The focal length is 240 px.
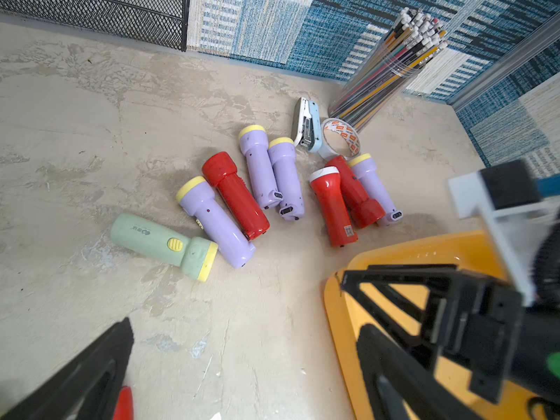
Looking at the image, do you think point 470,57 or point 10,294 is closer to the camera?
point 10,294

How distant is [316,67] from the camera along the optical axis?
1.804 ft

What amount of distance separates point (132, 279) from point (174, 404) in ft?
0.429

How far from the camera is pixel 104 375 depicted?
0.073 meters

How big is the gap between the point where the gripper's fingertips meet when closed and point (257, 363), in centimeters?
22.3

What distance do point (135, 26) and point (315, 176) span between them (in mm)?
392

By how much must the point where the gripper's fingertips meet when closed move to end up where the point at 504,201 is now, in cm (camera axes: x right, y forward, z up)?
(17.2, 9.7, 5.4)

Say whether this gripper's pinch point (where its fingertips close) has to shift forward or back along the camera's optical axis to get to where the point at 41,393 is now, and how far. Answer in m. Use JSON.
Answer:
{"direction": "back", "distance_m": 0.042}

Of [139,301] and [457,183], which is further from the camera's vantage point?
[139,301]

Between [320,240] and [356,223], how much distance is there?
0.080 m

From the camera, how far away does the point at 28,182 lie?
243 mm

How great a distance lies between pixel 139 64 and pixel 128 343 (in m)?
0.436

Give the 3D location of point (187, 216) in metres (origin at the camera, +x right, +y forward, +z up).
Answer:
(-0.128, 0.309, -0.008)

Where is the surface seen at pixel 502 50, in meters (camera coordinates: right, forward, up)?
(0.538, 0.649, 0.367)

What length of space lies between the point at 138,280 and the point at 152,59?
1.160ft

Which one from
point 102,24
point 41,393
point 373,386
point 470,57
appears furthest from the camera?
point 470,57

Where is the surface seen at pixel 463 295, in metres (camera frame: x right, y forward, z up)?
(0.118, 0.173, -0.052)

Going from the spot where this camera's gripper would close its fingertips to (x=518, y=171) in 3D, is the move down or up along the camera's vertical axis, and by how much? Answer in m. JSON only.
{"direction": "up", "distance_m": 0.074}

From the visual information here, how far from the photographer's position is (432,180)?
55.1 cm

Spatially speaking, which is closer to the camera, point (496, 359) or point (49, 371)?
point (496, 359)

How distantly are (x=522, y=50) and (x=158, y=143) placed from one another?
2.881ft

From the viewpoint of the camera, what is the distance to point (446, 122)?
68.1 cm

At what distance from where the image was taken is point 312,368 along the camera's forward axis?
1.001ft

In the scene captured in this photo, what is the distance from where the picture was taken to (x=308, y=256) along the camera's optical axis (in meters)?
0.362

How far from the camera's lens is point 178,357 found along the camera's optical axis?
25.0 centimetres

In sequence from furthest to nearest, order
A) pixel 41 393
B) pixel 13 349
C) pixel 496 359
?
pixel 13 349
pixel 496 359
pixel 41 393

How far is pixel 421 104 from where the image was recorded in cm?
66.8
